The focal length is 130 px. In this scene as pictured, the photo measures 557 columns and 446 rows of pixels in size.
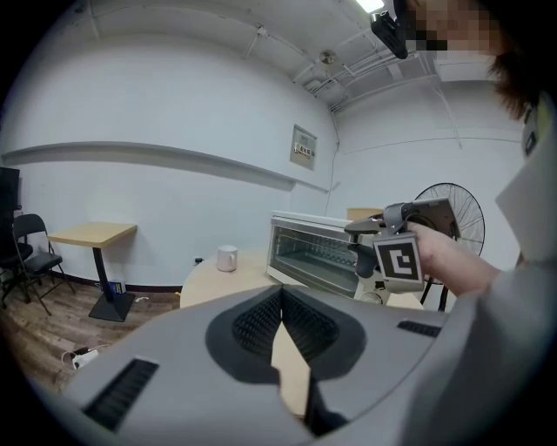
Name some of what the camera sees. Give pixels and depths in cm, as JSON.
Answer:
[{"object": "door", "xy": [313, 255], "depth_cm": 61.8}]

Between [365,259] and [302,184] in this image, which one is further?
[302,184]

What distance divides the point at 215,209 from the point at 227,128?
839 mm

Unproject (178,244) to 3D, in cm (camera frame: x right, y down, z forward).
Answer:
(-99.2, 20.8, 111.7)

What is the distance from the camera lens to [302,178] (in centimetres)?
167.7

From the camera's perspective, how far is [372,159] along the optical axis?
1.477 meters

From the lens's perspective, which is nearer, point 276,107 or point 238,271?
point 238,271

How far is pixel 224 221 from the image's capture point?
4.402 ft

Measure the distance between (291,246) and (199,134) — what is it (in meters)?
1.289

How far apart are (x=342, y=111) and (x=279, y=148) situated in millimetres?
1613

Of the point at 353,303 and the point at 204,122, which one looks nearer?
the point at 353,303

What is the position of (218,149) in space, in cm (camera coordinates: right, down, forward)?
(-57.0, -71.0, 109.6)

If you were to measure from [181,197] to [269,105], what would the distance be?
4.741 ft

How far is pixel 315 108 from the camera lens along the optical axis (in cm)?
165.2

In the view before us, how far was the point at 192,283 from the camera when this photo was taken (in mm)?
367

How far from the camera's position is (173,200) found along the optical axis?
1046mm

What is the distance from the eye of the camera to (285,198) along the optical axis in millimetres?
1713

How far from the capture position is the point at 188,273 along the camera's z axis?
119.1 cm
